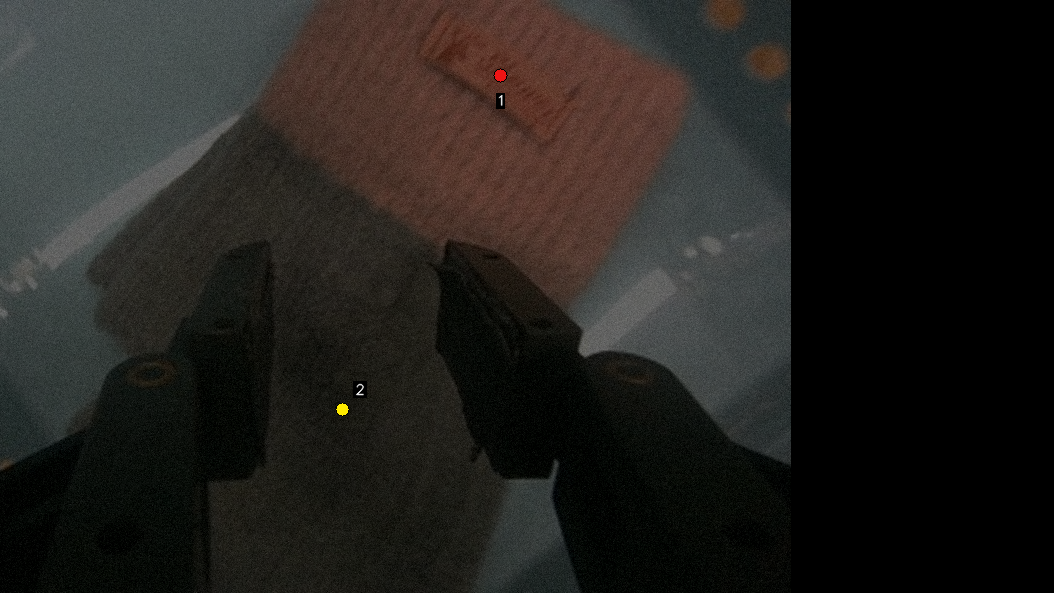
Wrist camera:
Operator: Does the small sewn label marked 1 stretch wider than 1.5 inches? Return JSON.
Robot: {"answer": false}
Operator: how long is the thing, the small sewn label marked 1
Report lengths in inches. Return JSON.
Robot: {"answer_in": 1.6}
